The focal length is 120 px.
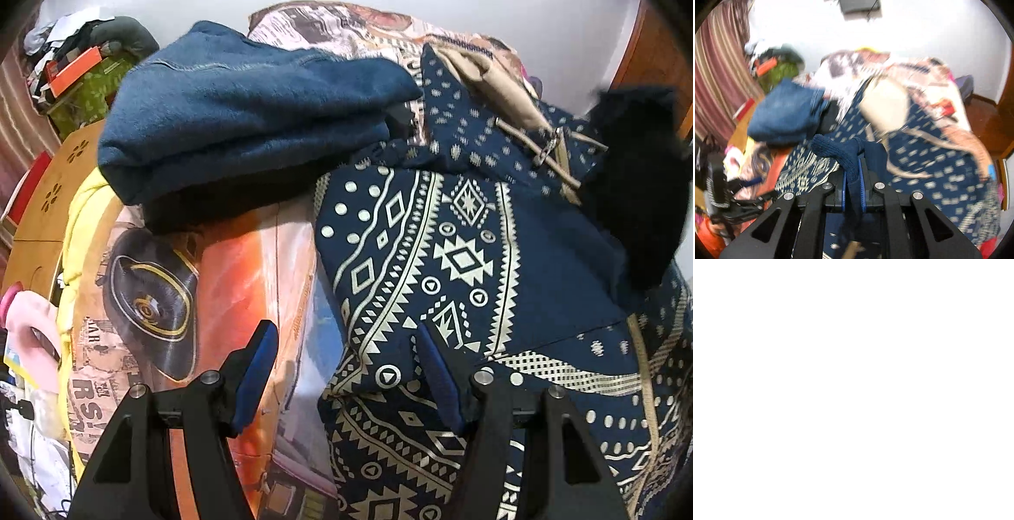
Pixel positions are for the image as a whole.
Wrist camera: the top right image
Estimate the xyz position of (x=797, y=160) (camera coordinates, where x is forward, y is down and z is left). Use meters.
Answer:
(0.282, 0.071, 0.132)

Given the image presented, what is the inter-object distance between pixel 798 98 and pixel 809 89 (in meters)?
0.063

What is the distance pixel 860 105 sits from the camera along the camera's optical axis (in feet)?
0.882

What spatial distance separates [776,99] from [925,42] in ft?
4.669

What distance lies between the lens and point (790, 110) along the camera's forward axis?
32.5 centimetres

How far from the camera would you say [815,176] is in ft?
0.770

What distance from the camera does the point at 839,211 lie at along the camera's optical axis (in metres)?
0.064

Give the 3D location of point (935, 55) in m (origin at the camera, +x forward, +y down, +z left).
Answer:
(0.923, -0.842, -0.934)

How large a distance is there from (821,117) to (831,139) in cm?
11.4

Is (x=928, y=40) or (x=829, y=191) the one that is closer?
(x=829, y=191)

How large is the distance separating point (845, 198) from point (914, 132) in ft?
0.630

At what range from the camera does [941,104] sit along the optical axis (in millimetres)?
384

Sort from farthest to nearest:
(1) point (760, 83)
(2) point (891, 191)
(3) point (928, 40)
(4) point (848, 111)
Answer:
1. (1) point (760, 83)
2. (3) point (928, 40)
3. (4) point (848, 111)
4. (2) point (891, 191)

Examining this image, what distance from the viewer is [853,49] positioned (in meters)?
1.185

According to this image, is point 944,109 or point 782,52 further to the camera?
point 782,52

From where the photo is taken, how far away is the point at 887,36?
3.152 feet

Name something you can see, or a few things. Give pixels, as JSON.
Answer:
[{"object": "hoodie", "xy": [876, 158]}, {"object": "striped curtain", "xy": [717, 79]}]

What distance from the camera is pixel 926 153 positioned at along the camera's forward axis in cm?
18.4
